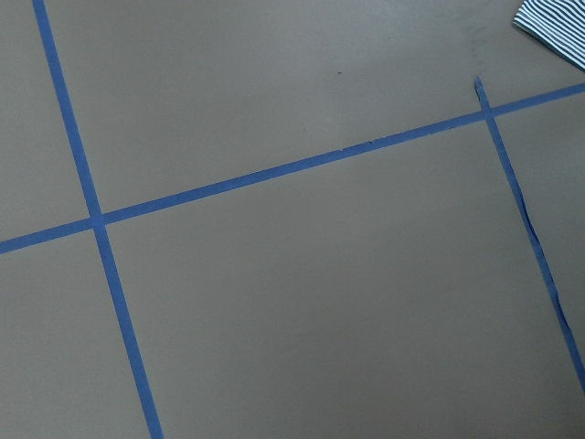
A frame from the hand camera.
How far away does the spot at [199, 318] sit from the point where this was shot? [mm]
Roughly 379 mm.
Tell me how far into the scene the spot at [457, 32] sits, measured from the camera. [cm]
45.7 cm, roughly.
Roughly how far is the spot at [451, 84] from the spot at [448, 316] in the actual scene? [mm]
~240 mm
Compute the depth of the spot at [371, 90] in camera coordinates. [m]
I'd say 0.432 m.
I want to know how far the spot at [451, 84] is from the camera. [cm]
I'd say 44.7 cm.
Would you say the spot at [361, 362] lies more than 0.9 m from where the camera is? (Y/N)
N
